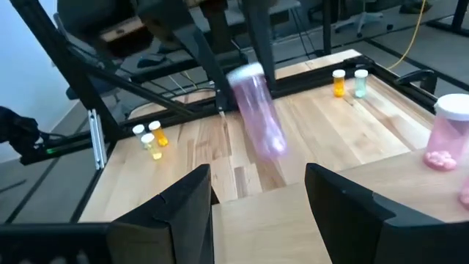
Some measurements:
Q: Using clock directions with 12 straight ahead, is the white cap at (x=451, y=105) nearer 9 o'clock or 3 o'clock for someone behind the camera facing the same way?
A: 3 o'clock
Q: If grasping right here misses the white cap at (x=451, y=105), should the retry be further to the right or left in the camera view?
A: right
